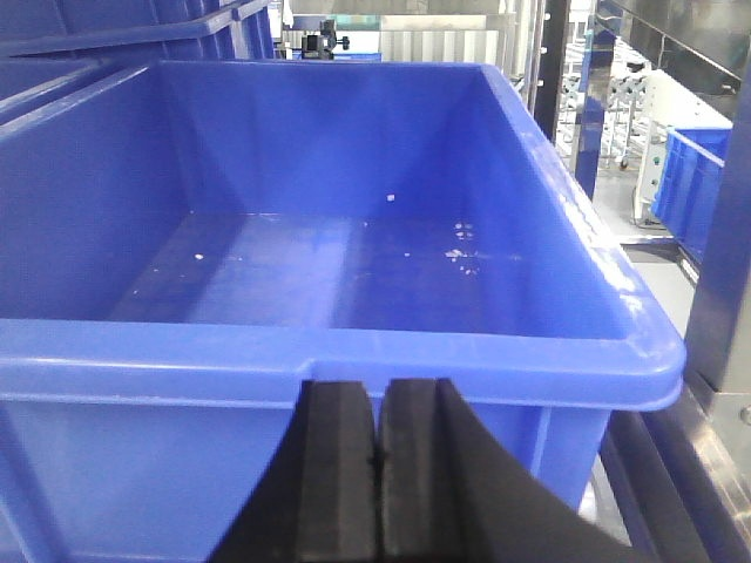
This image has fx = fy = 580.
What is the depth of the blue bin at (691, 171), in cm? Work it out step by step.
Real size ~ 19.9 cm
Endpoints: (676, 238), (701, 129)
Size in the image = sqrt((701 - 676)**2 + (238 - 129)**2) = 112 px
Distance from the camera = focal length * real size / size in the image = 580 * 19.9 / 112 = 103.1 cm
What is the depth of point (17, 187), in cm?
37.5
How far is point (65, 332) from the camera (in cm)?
19.2
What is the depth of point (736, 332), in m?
0.34
